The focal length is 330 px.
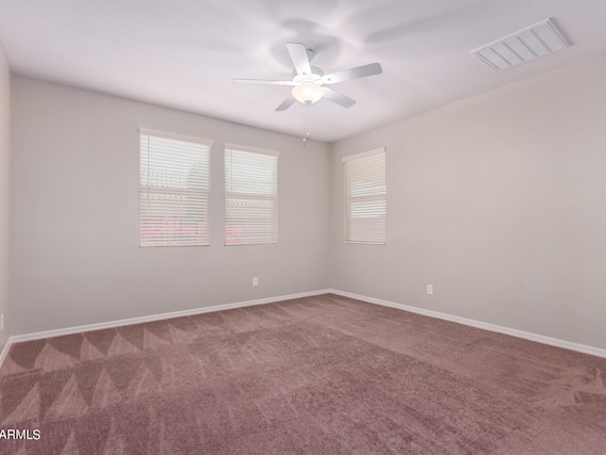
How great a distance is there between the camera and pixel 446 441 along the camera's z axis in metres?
1.71

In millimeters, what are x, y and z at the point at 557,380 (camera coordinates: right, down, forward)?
(1886, 1136, 2408)

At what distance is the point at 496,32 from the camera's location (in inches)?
101

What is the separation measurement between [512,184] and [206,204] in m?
3.74

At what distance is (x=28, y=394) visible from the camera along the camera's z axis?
7.31 ft

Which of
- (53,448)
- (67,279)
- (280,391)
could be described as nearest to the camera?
(53,448)

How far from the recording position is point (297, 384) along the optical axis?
2.39 m

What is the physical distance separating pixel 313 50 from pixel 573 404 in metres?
3.21

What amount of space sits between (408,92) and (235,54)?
1.96 m

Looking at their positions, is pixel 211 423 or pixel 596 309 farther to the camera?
pixel 596 309

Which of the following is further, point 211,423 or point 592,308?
point 592,308

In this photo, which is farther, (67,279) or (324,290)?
(324,290)

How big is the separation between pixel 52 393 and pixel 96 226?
78.1 inches

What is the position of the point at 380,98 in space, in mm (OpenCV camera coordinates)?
(924, -1532, 3888)

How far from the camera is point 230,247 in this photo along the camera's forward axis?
4.74m

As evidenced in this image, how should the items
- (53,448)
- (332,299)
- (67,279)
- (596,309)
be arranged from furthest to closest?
(332,299) → (67,279) → (596,309) → (53,448)

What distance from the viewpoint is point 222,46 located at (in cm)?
278

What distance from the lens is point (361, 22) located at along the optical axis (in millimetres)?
2462

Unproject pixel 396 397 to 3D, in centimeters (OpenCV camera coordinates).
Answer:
(62, 113, 217)

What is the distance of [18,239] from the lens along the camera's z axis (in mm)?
3337

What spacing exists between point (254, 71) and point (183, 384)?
2.82 m

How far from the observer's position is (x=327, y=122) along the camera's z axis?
4.73 meters

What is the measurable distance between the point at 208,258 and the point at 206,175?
1146 mm
